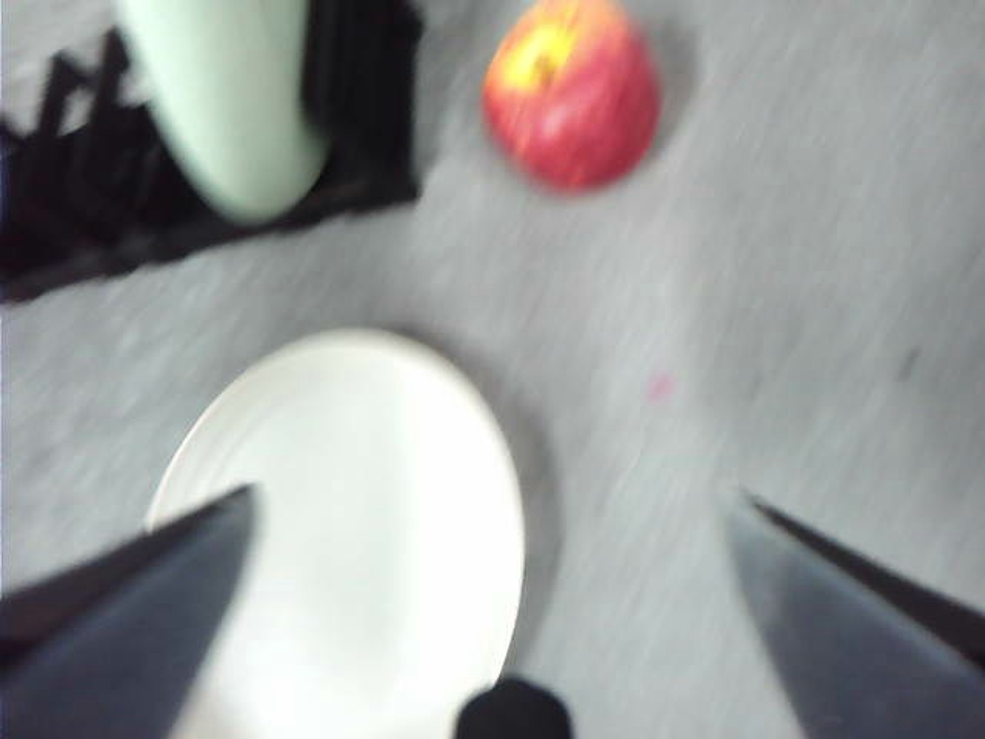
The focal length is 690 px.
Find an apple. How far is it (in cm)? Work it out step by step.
Location: (573, 93)
Endpoints: (512, 29), (641, 158)
Apparent size = √((641 − 512)² + (158 − 29)²) = 182 px
True size ≈ 7.6 cm
Depth = focal length × true size / apparent size = 690 × 7.6 / 182 = 28.8 cm
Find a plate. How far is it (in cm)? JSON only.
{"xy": [371, 616], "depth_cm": 31.4}
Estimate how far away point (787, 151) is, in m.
0.296
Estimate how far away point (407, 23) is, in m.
0.391
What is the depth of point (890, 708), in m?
0.088
